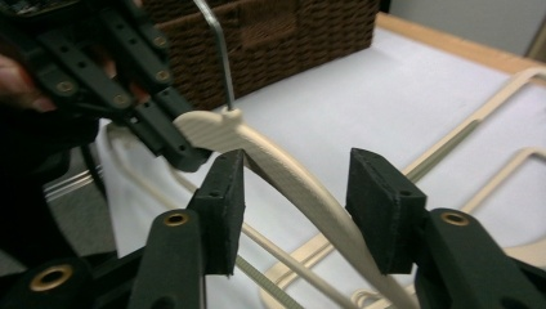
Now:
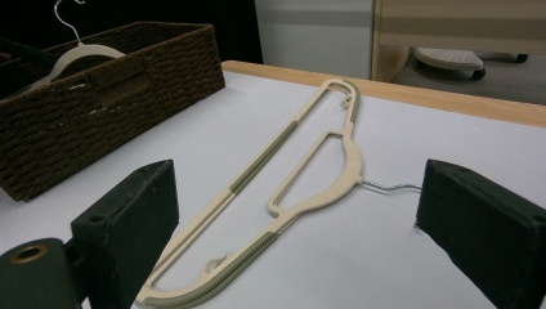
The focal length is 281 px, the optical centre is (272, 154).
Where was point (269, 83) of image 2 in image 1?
[431, 53]
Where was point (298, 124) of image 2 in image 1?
[479, 124]
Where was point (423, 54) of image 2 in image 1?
out of view
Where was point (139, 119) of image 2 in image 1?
[273, 68]
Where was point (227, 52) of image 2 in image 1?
out of view
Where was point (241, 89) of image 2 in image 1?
[391, 54]
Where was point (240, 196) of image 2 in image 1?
hidden
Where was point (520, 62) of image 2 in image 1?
out of view
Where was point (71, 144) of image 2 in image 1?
[204, 85]
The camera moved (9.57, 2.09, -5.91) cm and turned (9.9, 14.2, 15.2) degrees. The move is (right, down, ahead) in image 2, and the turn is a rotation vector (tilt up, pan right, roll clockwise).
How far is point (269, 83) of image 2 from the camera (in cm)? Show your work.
Same point in image 1: (431, 53)
Lens distortion: small
Without the rotation = (431, 53) rotated by (-9.9, -14.2, -15.2) degrees = (323, 87)
Shift in x = 323 - 269 = 54 px
Pixels from centre = 323 - 272 = 51 px
Depth = (focal length * move right - pixels from centre * move ahead) / shift = (281 * 9.57 - 51 * (-5.91)) / 54 = (2689.17 - (-301.41)) / 54 = 2990.58 / 54 = 55.4 cm
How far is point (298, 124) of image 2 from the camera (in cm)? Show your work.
Same point in image 1: (479, 124)
Lens distortion: small
Without the rotation = (479, 124) rotated by (-9.9, -14.2, -15.2) degrees = (378, 136)
Shift in x = 378 - 298 = 80 px
Pixels from centre = 378 - 272 = 106 px
Depth = (focal length * move right - pixels from centre * move ahead) / shift = (281 * 9.57 - 106 * (-5.91)) / 80 = (2689.17 - (-626.46)) / 80 = 3315.63 / 80 = 41.4 cm
